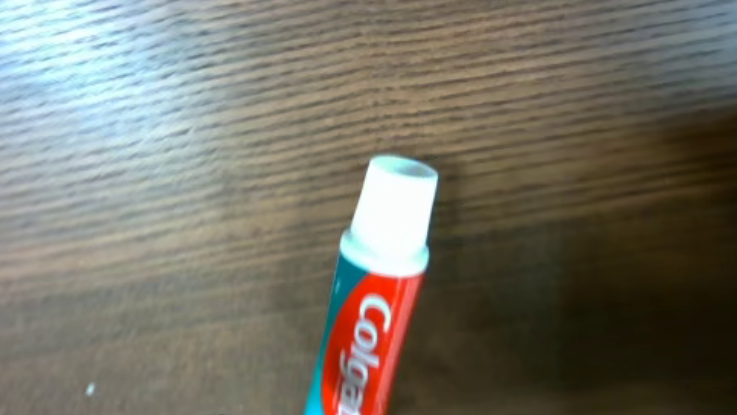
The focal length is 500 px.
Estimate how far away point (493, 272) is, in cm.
14.0
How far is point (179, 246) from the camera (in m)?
0.136
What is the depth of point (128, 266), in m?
0.139
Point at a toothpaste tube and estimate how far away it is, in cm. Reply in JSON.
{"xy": [385, 255], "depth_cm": 11.8}
